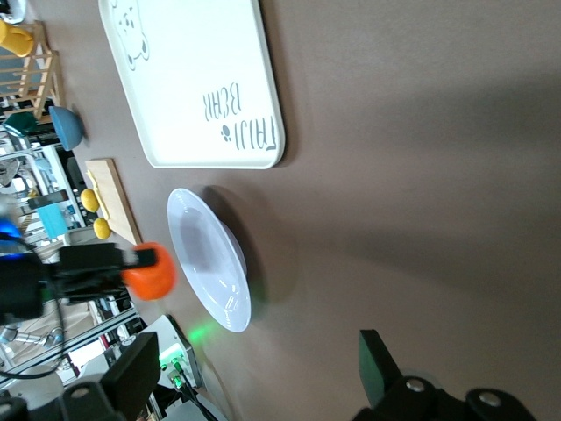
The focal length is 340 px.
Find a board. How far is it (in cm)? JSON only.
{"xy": [103, 170], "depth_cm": 90.6}
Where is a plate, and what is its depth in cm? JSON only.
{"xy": [207, 247], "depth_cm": 52.1}
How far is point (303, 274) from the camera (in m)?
0.359
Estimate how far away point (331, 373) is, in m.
0.382
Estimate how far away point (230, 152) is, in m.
0.384
